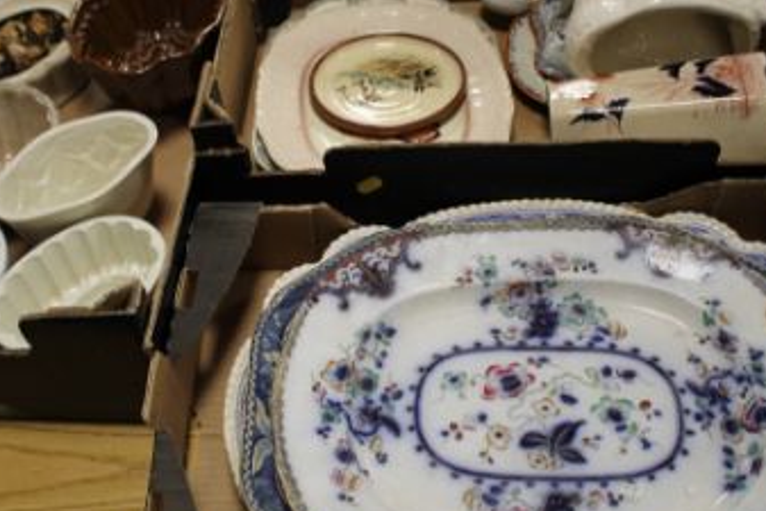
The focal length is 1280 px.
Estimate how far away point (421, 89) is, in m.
1.177
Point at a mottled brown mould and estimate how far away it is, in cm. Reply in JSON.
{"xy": [148, 32], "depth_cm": 131.6}
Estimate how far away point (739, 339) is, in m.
0.963
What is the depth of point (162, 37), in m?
1.317
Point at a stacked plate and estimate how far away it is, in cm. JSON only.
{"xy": [378, 78], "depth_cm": 119.3}
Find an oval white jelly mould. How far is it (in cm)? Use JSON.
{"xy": [76, 273], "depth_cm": 109.9}
